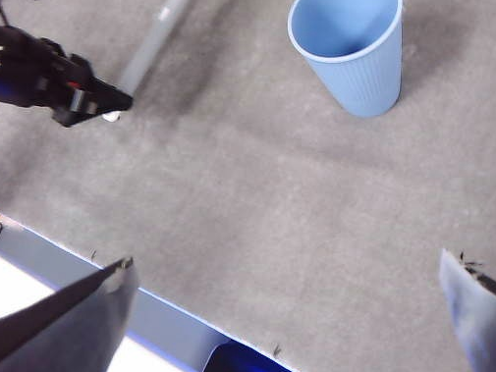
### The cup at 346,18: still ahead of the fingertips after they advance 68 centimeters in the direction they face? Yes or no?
No.

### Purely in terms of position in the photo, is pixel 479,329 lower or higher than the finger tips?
Lower.

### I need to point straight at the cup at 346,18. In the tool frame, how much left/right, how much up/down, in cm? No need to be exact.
4 centimeters right / 7 centimeters up.

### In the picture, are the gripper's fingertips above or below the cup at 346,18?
Below.

